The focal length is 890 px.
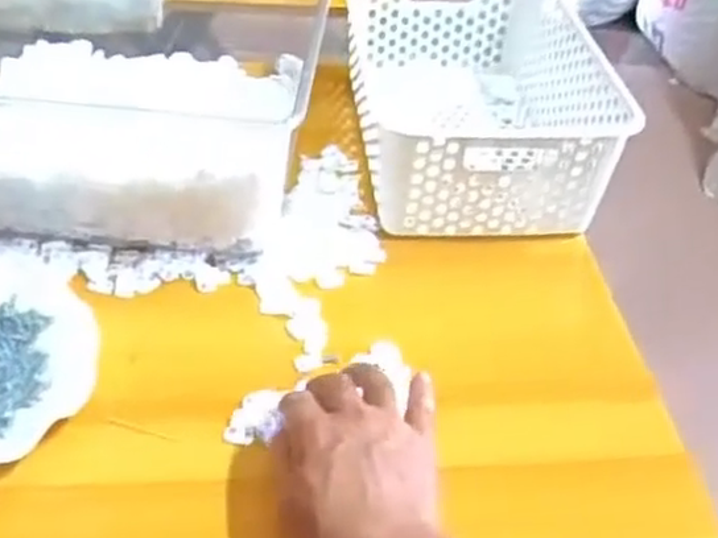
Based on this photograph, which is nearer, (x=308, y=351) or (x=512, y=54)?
(x=308, y=351)

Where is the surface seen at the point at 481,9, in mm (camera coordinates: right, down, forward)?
(122, -259, 887)

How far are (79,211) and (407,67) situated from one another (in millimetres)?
399

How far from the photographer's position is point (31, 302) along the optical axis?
61.6 cm

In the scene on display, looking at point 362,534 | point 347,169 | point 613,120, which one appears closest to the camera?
point 362,534

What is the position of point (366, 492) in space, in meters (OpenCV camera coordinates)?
(0.004, 0.116, 0.462)

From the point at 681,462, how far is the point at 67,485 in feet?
1.259

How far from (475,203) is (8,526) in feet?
1.319

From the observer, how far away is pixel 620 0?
2.071 metres

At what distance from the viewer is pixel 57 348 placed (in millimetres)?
588

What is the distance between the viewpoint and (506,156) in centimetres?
80.7

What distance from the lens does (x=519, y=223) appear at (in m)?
0.708

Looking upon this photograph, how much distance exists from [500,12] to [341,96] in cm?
18.6

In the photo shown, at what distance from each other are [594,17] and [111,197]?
176.8 cm

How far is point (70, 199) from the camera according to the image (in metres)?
0.642

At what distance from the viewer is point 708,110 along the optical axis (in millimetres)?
1905

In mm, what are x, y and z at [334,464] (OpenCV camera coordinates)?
(-13, 103, 470)

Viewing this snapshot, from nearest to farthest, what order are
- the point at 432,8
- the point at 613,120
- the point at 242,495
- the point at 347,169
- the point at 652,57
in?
the point at 242,495 < the point at 613,120 < the point at 347,169 < the point at 432,8 < the point at 652,57

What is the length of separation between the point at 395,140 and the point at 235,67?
0.252 m

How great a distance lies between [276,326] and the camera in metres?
0.634

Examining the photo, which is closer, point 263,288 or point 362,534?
point 362,534

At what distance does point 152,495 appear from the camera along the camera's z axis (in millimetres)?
540

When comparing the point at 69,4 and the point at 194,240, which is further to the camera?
the point at 69,4
